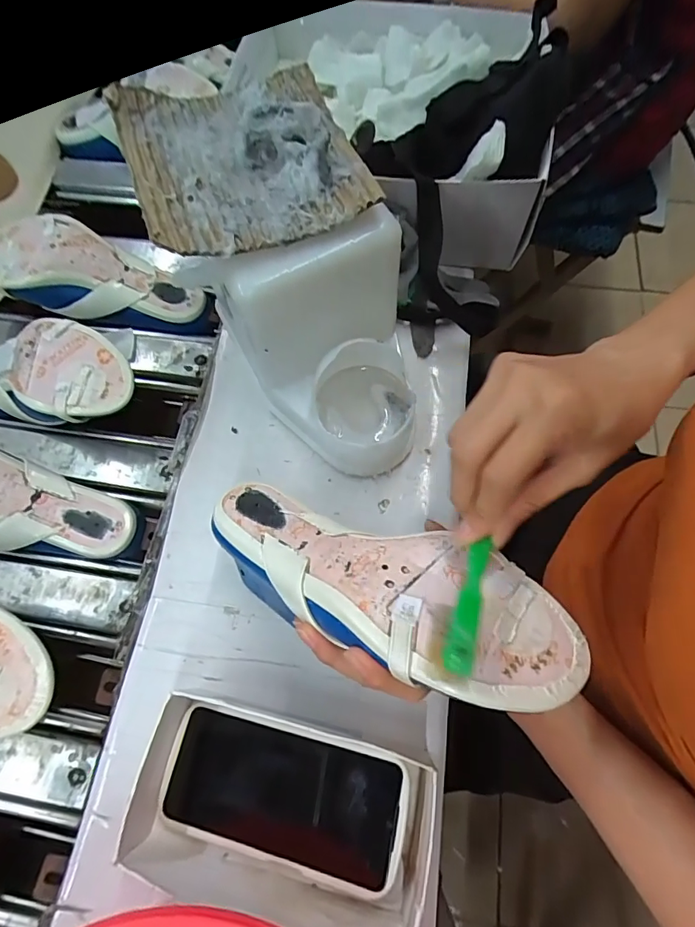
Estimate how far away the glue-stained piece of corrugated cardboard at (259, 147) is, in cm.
32.8
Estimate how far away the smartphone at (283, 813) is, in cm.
31.9
